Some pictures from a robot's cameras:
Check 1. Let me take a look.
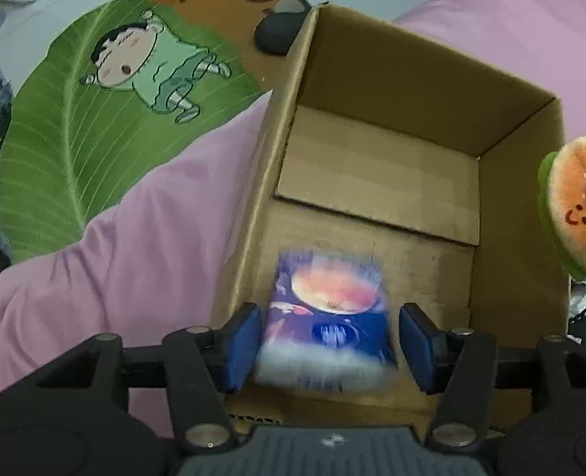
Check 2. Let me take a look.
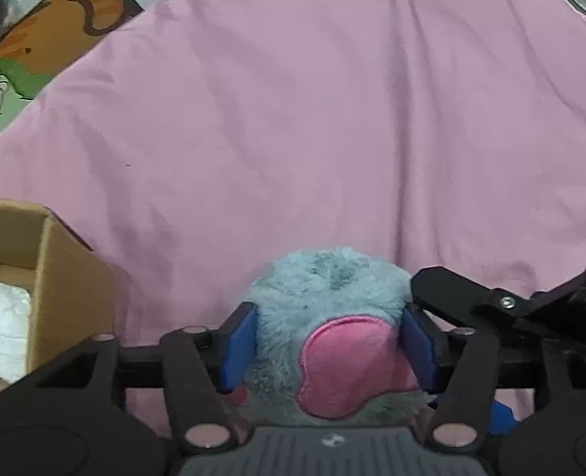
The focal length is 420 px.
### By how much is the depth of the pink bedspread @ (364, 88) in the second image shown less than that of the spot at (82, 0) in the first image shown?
58.9 centimeters.

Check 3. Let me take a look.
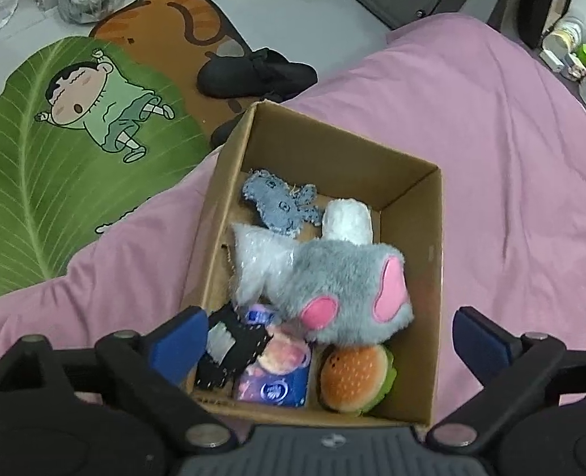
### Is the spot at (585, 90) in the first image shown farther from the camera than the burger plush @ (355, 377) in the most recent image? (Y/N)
Y.

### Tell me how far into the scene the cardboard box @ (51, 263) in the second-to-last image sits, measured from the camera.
12.1 centimeters.

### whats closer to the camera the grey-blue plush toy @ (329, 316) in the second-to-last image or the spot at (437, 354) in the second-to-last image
The spot at (437, 354) in the second-to-last image.

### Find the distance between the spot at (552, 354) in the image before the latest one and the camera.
8.0 centimeters.

